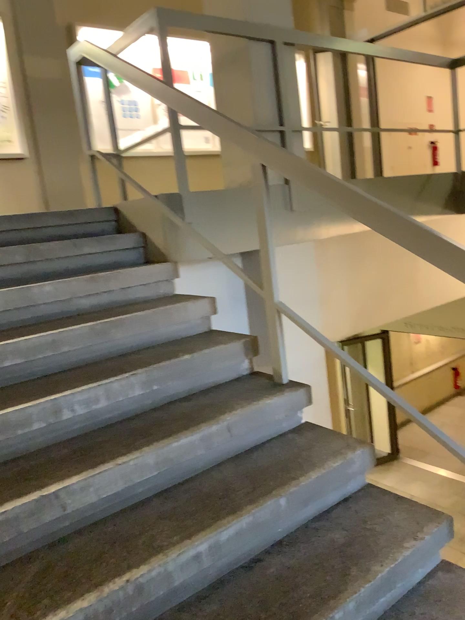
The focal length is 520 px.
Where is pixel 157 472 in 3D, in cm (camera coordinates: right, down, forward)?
(-23, 53, 162)

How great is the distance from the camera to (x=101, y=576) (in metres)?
1.26

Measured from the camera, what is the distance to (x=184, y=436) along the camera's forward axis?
1666mm

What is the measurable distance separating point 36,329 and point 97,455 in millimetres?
748

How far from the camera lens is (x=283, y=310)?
1.80 m

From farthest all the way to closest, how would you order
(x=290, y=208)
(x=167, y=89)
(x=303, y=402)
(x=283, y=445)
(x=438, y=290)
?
(x=438, y=290) > (x=290, y=208) > (x=167, y=89) > (x=303, y=402) > (x=283, y=445)

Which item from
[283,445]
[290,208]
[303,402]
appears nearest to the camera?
[283,445]

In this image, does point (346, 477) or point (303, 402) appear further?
point (303, 402)

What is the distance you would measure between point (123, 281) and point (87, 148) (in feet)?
3.50

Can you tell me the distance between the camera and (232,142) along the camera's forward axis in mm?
2002

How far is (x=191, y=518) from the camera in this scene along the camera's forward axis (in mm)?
1476

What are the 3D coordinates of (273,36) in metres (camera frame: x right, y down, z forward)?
(0.25, -1.55, 2.99)

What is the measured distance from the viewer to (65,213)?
9.51 ft

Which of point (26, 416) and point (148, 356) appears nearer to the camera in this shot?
point (26, 416)

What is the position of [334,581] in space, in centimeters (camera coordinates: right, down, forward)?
(28, 75, 139)

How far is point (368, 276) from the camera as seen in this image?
4238mm

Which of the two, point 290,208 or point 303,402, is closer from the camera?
point 303,402

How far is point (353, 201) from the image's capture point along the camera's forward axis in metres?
1.59

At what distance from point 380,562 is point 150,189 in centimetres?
248

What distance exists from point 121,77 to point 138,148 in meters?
0.65

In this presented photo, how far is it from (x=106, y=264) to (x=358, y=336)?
7.37 feet

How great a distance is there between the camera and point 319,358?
3232mm

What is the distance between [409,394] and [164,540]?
3.20m
